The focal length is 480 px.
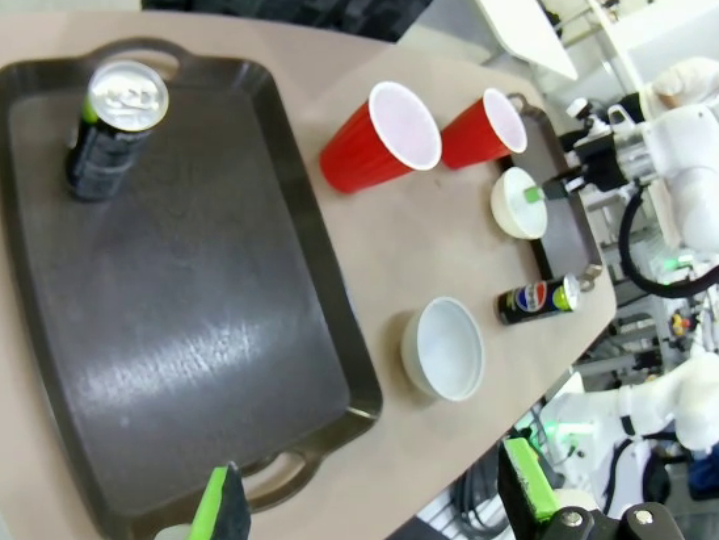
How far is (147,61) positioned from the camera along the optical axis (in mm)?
393

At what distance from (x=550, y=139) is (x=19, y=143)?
3.122 ft

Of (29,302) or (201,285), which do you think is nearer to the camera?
(29,302)

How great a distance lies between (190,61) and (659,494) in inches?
113.58

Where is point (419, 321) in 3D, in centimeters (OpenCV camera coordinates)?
(6.4, 5.4, 50.3)

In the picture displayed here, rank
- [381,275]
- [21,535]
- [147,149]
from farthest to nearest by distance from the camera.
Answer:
[381,275] → [147,149] → [21,535]

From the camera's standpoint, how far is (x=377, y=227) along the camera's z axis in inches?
21.86

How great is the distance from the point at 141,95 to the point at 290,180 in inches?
8.57

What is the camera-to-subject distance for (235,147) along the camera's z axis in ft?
1.45

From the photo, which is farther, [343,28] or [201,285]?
[343,28]

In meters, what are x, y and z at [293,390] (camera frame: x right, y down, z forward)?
(-0.060, 0.111, 0.424)

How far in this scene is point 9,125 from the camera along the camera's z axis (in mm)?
289

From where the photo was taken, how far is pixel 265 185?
0.46 meters

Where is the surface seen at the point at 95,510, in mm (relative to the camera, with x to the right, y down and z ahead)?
(-185, 169, 269)

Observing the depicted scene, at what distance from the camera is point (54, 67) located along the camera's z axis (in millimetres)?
313

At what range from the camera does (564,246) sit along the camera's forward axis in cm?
86.3

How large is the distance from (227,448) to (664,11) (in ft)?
11.83

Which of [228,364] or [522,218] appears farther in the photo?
[522,218]

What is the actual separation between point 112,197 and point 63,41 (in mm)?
160

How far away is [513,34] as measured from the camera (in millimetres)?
1047

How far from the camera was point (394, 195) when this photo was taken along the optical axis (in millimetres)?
588

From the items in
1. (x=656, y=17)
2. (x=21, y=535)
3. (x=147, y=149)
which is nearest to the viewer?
(x=21, y=535)

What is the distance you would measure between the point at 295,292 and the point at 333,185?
0.14 meters
